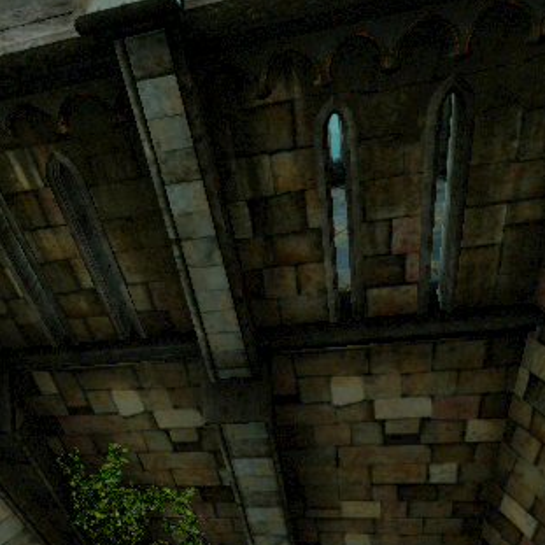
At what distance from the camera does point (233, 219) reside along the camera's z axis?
20.0ft

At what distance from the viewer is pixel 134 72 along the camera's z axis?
4794 mm

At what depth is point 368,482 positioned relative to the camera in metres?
8.30

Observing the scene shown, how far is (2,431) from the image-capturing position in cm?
709

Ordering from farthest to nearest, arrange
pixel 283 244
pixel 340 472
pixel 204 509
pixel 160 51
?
pixel 204 509 > pixel 340 472 > pixel 283 244 > pixel 160 51

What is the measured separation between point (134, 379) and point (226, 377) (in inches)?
58.2

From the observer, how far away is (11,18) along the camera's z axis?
15.9 feet

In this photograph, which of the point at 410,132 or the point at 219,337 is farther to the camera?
the point at 219,337

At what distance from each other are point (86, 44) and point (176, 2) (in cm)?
105

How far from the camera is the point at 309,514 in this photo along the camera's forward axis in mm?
8790

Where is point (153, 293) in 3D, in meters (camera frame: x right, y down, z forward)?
(-1.45, 0.28, 6.68)

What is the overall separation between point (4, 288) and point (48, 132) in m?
2.23

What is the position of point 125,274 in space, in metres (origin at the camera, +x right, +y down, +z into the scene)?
(-1.75, 0.05, 6.52)

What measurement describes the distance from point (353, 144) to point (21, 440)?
5870 mm

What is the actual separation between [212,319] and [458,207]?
2.70m

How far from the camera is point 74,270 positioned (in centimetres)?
651

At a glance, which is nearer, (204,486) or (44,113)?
(44,113)

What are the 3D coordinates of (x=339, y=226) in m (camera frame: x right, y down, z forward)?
(0.92, -0.58, 8.71)

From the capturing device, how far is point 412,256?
6.31 meters

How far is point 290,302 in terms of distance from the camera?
22.0 ft

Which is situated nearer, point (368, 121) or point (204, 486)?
point (368, 121)

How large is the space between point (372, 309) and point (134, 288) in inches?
111

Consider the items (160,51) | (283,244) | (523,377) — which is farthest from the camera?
(523,377)
